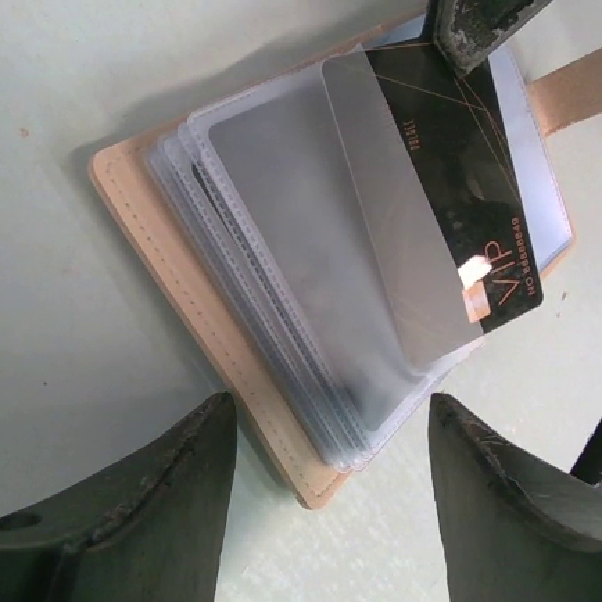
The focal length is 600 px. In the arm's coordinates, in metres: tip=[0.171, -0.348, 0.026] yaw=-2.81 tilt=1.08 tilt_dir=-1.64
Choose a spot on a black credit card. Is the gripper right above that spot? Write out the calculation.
Black credit card: at (468, 182)
Where the gripper would land: (323, 405)
Offset right in the picture ≈ 0.043 m
Offset up in the picture ≈ 0.063 m
Picture right, in the arm's axes = (cos(yaw), sin(yaw)) = (cos(-2.81), sin(-2.81)) = (-0.946, -0.326)
Picture up, in the arm's axes = (-sin(yaw), cos(yaw)) = (0.326, -0.946)
Move = offset right * picture right + offset up * picture up = 0.043 * (-0.946, -0.326) + 0.063 * (0.326, -0.946) = (-0.020, -0.074) m
New position = tip + move = (0.171, -0.348) + (-0.020, -0.074) = (0.151, -0.422) m
Length of the move = sqrt((-0.020)^2 + (-0.074)^2) = 0.077 m
Lined up (within 0.02 m)? 0.077 >= 0.02, so no
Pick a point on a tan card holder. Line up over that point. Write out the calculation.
Tan card holder: at (204, 298)
Where the gripper would land: (323, 405)
Offset right in the picture ≈ -0.028 m
Offset up in the picture ≈ 0.026 m
Picture right, in the arm's axes = (cos(yaw), sin(yaw)) = (cos(-2.81), sin(-2.81)) = (-0.946, -0.326)
Picture up, in the arm's axes = (-sin(yaw), cos(yaw)) = (0.326, -0.946)
Move = offset right * picture right + offset up * picture up = -0.028 * (-0.946, -0.326) + 0.026 * (0.326, -0.946) = (0.035, -0.015) m
New position = tip + move = (0.171, -0.348) + (0.035, -0.015) = (0.206, -0.363) m
Length of the move = sqrt(0.035^2 + (-0.015)^2) = 0.038 m
Lined up to begin with (within 0.02 m)? 0.038 >= 0.02, so no
